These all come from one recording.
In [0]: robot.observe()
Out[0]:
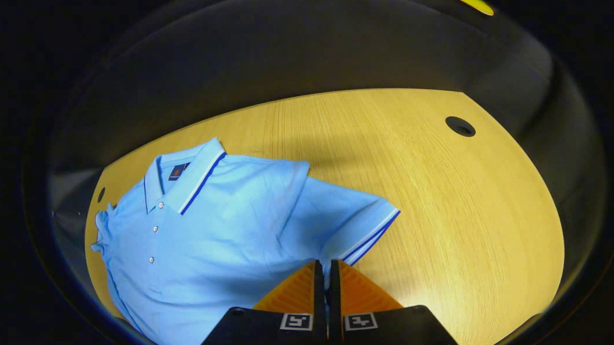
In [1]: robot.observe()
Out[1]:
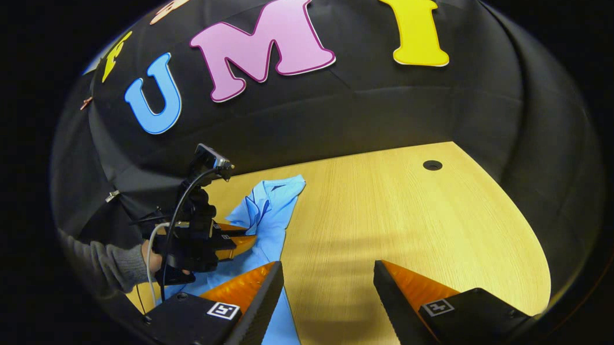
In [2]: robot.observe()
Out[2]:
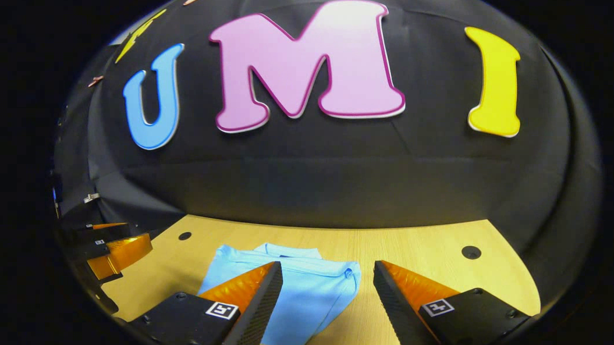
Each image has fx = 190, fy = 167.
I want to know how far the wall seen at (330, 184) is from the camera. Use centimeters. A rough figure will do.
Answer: About 38 centimeters
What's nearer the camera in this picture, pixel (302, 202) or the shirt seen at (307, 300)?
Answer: The shirt seen at (307, 300)
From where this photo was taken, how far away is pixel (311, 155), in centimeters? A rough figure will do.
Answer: About 35 centimeters
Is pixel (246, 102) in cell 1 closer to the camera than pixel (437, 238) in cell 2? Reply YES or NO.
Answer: NO
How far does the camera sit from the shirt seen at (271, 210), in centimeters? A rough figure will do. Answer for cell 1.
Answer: About 44 centimeters
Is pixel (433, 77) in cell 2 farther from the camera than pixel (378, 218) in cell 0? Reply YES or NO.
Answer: YES
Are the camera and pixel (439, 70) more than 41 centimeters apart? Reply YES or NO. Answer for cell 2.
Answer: NO
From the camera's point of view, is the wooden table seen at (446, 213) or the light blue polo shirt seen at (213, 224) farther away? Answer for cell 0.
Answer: The light blue polo shirt
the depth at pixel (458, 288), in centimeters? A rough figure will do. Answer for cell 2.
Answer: About 18 centimeters
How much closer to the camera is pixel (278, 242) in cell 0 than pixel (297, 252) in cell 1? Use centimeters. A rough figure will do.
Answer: 13 centimeters
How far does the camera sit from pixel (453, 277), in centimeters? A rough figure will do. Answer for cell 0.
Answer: About 10 centimeters
